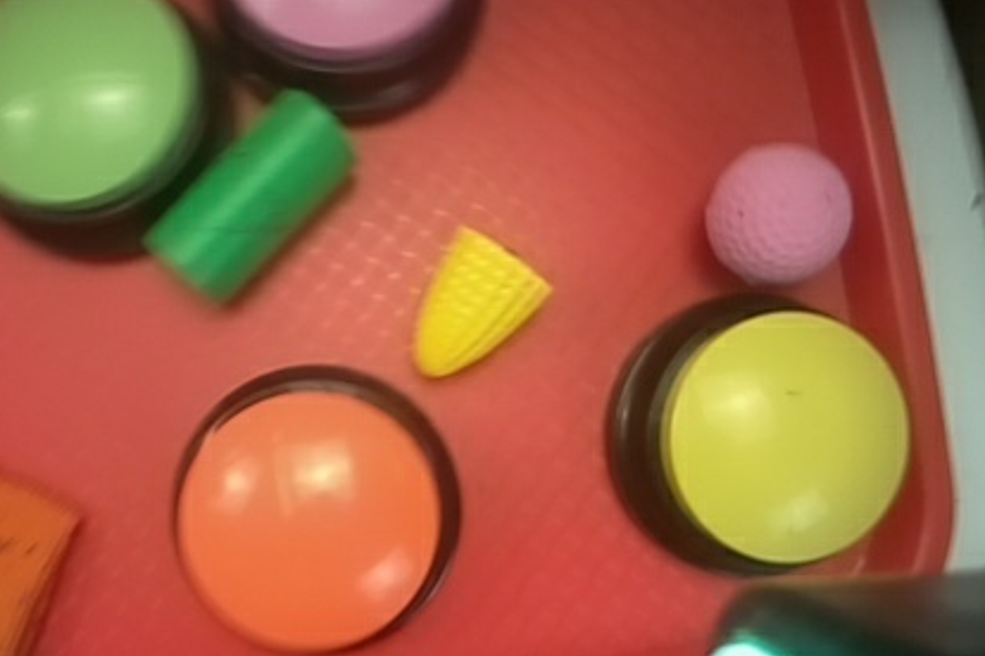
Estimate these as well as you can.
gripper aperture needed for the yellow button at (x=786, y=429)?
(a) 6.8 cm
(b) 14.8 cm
a
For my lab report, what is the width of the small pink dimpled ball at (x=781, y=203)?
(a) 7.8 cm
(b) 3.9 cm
b
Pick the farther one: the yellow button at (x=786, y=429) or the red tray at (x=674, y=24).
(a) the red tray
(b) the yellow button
a
